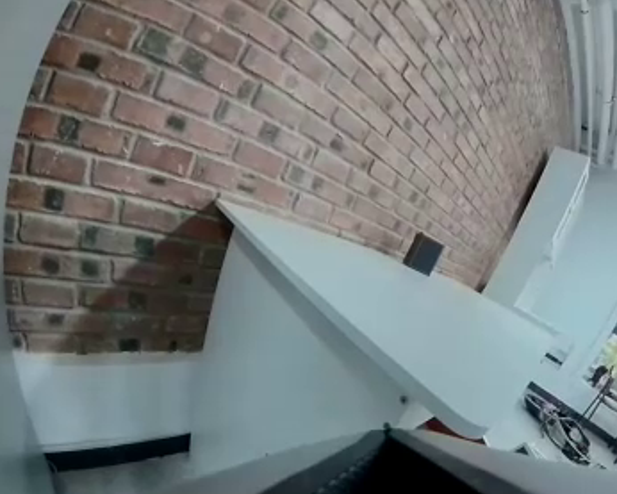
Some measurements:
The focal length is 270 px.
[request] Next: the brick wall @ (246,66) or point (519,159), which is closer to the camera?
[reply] It's the brick wall @ (246,66).
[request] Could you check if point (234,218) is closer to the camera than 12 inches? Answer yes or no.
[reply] no
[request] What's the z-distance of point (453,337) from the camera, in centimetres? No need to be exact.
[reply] Approximately 31 centimetres.
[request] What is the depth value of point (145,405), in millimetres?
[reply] Maybe 608 millimetres.
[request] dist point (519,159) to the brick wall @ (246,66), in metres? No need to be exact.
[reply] The distance is about 1.54 metres.
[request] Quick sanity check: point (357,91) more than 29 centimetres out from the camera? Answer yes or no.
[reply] yes
